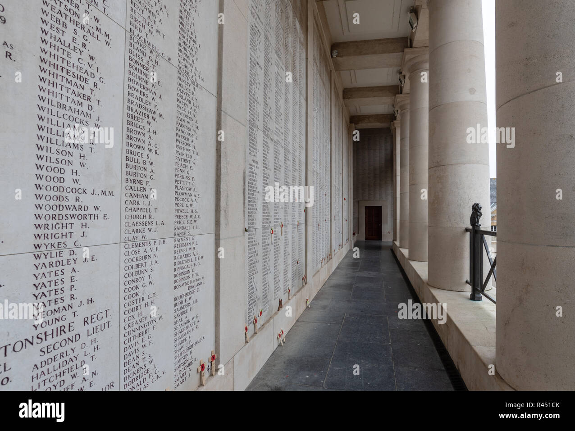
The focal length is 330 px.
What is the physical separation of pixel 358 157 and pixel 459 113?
66.5 ft

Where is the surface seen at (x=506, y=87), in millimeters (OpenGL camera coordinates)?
(1686, 986, -2506)

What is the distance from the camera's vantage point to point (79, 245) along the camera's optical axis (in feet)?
5.16

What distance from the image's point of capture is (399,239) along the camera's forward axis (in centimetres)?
1806

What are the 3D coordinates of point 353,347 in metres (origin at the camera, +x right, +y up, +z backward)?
(0.96, -1.92, -4.73)

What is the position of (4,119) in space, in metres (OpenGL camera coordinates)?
(-1.09, 0.37, -1.26)

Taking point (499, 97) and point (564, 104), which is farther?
point (499, 97)

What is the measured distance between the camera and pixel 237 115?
338 cm

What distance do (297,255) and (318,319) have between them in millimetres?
1278

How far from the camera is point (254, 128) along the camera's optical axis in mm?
4053

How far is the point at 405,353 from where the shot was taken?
14.9 ft

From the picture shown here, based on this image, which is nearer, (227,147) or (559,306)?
(559,306)

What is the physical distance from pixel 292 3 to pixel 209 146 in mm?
4776

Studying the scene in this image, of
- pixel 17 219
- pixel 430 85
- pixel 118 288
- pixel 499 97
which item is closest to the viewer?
pixel 17 219

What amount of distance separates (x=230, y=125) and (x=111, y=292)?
1.96 metres

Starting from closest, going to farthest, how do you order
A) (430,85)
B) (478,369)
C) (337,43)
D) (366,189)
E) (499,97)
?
(499,97) < (478,369) < (430,85) < (337,43) < (366,189)

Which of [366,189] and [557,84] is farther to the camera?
[366,189]

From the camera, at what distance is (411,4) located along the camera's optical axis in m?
9.76

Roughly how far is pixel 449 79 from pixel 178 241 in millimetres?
5830

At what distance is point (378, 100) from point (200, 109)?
16540 millimetres

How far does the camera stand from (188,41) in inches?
101

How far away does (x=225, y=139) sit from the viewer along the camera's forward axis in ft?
10.1

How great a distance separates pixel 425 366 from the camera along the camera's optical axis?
4.12m
